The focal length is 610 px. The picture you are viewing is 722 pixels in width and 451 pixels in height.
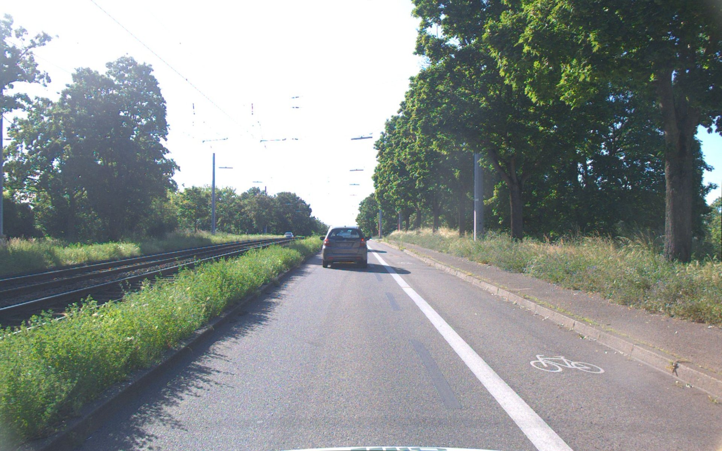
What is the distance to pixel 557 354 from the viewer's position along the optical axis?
7.62 m

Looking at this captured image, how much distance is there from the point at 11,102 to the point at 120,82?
72.9ft

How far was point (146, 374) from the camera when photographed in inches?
222

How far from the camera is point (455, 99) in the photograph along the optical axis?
86.7 ft

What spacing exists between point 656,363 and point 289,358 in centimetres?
431

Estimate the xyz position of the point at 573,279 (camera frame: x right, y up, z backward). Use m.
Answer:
(4.79, -1.27, -14.05)

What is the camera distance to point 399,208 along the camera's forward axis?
75.0 meters

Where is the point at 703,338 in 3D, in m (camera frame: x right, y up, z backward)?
(4.31, -1.43, -7.78)

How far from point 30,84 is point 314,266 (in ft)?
45.4

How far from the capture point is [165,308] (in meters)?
7.21

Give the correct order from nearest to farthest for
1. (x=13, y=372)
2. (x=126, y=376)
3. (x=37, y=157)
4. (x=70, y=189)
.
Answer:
(x=13, y=372) < (x=126, y=376) < (x=70, y=189) < (x=37, y=157)

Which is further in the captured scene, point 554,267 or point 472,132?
point 472,132

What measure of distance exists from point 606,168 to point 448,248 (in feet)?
29.1

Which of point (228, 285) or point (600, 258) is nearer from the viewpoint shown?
point (228, 285)

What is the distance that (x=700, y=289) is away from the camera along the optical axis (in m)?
8.94

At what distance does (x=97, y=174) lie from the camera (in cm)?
4165

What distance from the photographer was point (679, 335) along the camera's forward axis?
8073 mm

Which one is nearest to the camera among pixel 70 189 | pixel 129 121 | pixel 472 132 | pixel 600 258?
pixel 600 258

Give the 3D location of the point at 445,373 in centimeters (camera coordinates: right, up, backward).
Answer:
(82, -151, -636)

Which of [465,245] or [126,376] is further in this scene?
[465,245]

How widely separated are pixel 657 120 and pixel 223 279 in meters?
9.04

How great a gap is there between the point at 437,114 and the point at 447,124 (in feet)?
5.17

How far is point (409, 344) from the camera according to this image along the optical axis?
7.96m
